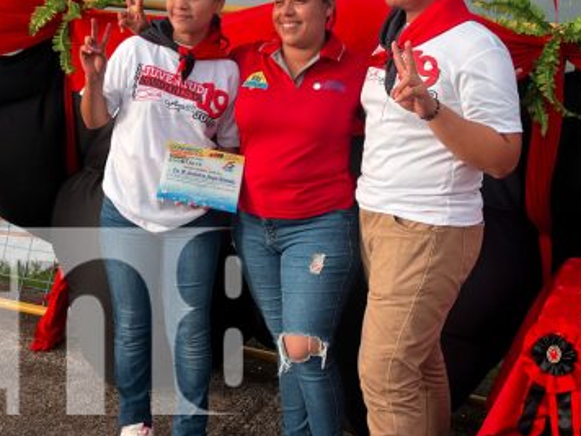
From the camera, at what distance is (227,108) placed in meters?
2.08

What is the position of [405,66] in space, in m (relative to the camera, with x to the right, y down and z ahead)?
(0.22, -0.30, 1.50)

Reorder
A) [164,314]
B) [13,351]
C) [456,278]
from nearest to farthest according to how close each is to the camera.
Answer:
[456,278] → [164,314] → [13,351]

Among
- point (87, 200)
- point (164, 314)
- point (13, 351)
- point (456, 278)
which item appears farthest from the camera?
point (13, 351)

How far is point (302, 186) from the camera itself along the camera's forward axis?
1933 millimetres

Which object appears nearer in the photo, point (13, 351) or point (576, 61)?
point (576, 61)

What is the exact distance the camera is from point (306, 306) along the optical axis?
1966mm

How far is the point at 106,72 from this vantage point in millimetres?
2046

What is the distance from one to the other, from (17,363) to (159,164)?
4.54 feet

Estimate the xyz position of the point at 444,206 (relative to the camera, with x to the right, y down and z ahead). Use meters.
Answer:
(0.34, -0.03, 1.71)

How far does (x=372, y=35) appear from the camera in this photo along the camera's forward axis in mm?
2424

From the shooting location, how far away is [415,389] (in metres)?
1.84

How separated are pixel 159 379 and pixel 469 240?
1.35 meters

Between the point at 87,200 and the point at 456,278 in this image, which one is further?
the point at 87,200

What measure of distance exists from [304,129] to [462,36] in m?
0.46

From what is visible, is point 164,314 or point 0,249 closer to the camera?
point 164,314

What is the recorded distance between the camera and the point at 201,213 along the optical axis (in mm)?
2078

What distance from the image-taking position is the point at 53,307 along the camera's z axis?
3.07m

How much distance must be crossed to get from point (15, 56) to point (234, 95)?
1038 mm

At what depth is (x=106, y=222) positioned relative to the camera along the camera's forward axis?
7.04ft

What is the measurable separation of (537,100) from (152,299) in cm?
122

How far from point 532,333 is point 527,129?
0.78m

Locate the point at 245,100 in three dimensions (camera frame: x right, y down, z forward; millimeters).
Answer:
(-117, -304, 1972)
